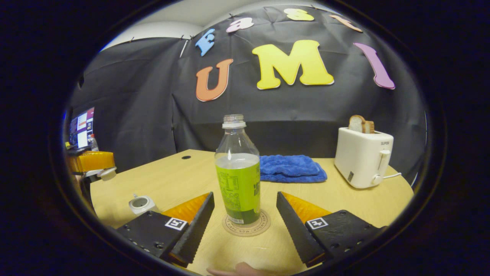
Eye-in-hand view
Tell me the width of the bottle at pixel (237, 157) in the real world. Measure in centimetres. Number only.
5.4
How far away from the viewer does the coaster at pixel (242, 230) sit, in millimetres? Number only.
165
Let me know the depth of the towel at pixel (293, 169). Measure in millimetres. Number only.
344
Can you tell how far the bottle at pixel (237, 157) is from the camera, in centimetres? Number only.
14.2
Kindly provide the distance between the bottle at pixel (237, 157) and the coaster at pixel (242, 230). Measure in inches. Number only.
6.4
